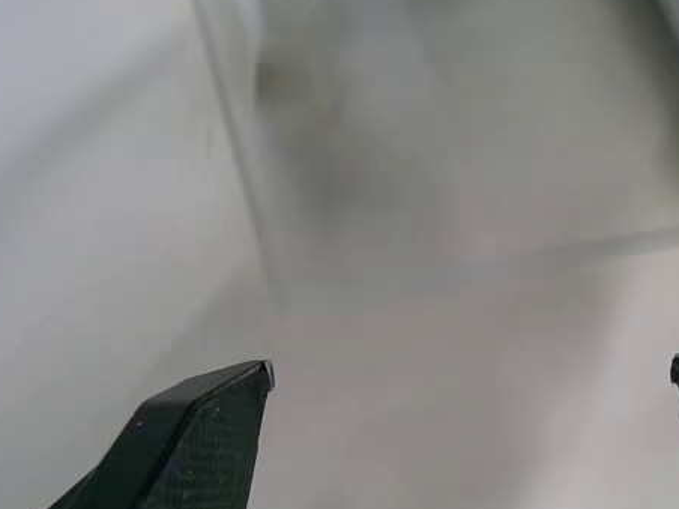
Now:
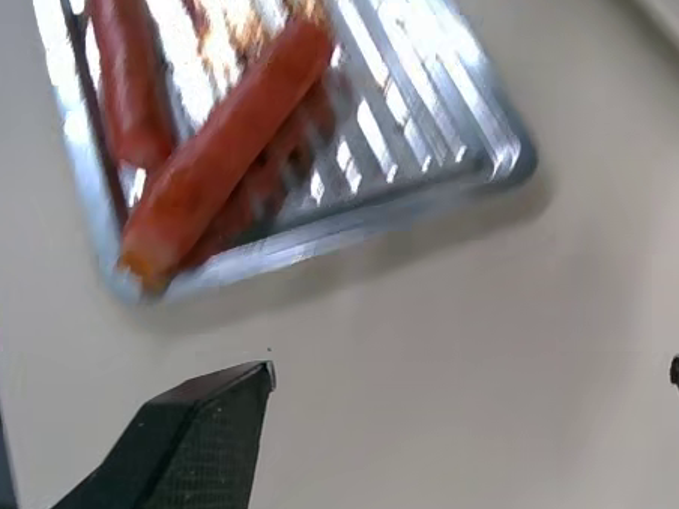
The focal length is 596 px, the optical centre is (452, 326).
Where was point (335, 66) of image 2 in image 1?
moved
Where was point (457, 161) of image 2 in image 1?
moved
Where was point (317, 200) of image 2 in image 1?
moved
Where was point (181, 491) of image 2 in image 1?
on the gripper
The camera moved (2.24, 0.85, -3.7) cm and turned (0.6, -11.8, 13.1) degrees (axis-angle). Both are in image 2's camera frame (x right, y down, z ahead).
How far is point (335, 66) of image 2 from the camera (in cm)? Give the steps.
In image 1: it moved, so can't triangulate
Depth ~ 22.3 cm
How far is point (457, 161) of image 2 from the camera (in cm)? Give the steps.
In image 1: it moved, so can't triangulate
Depth ~ 21.1 cm
